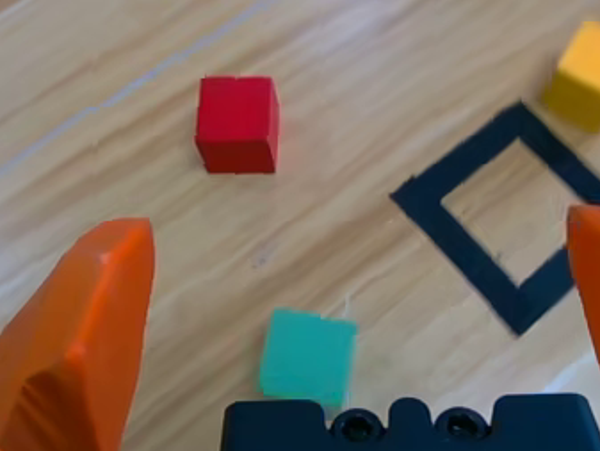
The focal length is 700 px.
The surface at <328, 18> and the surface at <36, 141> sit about 19.5 cm from each other.
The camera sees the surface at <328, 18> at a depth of 44.2 cm.
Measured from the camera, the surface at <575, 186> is 39.1 cm away.
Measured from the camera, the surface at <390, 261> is 38.1 cm away.
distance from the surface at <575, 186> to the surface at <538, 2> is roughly 13.0 cm
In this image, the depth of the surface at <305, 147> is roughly 40.9 cm.
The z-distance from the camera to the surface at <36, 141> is 42.0 cm.
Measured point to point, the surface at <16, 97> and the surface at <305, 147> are 18.2 cm apart.
